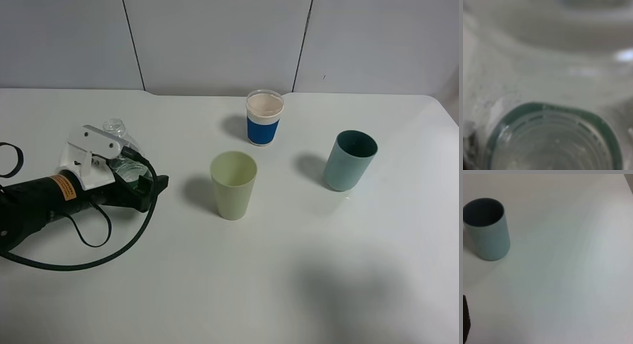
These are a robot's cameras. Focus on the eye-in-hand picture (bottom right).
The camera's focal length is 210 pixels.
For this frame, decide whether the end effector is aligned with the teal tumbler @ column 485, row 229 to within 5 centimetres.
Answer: No
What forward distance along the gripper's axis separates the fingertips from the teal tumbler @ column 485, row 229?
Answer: 20.6 centimetres
